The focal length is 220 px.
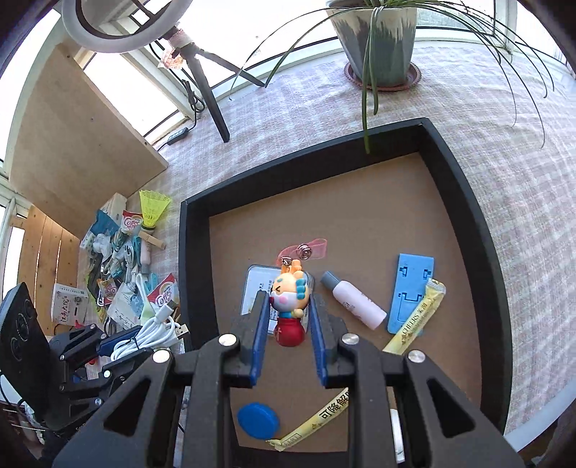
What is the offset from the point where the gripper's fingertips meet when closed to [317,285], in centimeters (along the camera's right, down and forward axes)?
(2.9, 1.0, 9.3)

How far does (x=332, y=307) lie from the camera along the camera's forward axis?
0.685 feet

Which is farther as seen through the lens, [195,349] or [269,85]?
[269,85]

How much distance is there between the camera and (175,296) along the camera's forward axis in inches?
11.04

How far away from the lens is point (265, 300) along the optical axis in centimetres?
11.0

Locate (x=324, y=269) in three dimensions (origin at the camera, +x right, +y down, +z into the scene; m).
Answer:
(0.037, 0.030, 0.225)

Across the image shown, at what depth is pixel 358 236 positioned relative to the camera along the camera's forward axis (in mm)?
222

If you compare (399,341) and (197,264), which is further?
(197,264)

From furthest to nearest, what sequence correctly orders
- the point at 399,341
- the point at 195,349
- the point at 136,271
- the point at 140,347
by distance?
1. the point at 136,271
2. the point at 195,349
3. the point at 399,341
4. the point at 140,347

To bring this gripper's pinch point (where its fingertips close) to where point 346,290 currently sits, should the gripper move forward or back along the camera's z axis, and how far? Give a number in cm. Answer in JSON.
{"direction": "forward", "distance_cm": 6.2}

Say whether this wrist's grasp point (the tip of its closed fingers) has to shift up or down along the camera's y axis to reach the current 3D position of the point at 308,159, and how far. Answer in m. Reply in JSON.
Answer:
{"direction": "up", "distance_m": 0.122}

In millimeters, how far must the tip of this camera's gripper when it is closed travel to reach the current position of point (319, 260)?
106

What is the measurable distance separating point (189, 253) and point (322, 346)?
21.6 cm

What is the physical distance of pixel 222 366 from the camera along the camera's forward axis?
0.210 feet

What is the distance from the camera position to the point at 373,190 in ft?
0.751

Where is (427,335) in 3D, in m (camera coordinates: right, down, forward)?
(0.133, 0.092, 0.168)

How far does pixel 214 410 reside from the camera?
0.044m

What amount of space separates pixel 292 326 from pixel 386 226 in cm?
15.4

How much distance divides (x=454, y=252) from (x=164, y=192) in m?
0.465

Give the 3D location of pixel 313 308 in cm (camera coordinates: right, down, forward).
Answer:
(1.2, 3.4, 10.5)

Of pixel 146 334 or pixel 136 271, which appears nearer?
pixel 146 334

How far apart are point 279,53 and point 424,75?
29.7 centimetres

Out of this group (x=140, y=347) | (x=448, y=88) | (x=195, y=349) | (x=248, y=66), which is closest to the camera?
(x=140, y=347)

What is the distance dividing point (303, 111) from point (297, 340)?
12.55 inches

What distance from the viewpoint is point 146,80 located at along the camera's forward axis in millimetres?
305

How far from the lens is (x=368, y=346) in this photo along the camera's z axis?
0.073 metres

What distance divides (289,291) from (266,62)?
19.00 inches
